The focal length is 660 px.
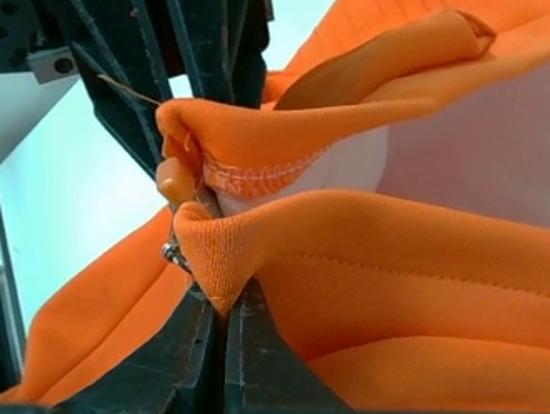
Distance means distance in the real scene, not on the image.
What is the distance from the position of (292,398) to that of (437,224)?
96 mm

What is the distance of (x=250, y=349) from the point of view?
98 millimetres

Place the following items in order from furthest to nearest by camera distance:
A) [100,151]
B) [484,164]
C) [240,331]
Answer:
[100,151], [484,164], [240,331]

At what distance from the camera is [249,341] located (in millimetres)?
101

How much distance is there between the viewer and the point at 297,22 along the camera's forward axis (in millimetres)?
570

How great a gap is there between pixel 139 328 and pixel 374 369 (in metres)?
0.328

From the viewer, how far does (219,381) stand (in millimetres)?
86

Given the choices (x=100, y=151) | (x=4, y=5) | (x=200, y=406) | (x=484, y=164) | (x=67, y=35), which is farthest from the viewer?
(x=100, y=151)

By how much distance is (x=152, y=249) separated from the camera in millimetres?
487

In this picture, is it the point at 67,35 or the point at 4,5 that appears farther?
the point at 4,5

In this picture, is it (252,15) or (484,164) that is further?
(484,164)

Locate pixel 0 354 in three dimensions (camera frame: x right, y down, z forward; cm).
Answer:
(-25.3, 13.6, 59.3)

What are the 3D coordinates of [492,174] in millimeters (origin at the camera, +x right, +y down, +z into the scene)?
(130, -19, 395)

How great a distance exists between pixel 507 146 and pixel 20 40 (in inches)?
11.00

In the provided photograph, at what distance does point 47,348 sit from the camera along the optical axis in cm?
46.9

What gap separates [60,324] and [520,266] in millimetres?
379

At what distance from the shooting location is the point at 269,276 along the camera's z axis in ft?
0.486

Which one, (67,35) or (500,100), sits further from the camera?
(500,100)

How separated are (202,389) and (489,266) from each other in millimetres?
113

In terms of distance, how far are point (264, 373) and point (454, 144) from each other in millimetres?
356

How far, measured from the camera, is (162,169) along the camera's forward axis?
147 millimetres

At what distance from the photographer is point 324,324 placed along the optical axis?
0.163 m

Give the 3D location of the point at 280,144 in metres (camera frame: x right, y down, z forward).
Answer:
(0.001, -0.015, 0.156)
